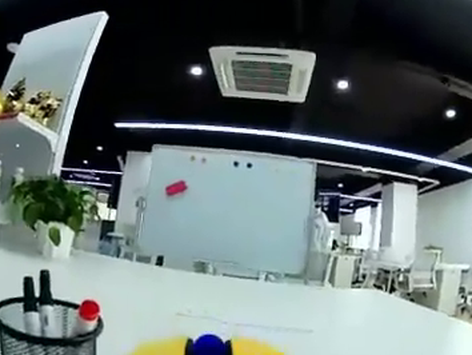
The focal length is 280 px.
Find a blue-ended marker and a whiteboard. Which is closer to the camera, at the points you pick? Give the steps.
Blue-ended marker: at (208, 348), depth: about 9.8 cm
Whiteboard: at (242, 215), depth: about 141.4 cm
Comparison: 9.8 < 141.4
Answer: blue-ended marker
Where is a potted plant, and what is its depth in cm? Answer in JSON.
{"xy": [55, 208], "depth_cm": 85.0}
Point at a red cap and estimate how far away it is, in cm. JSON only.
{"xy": [90, 310], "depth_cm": 15.8}
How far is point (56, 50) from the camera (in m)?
1.271
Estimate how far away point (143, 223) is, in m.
1.480
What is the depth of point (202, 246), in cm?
142.5
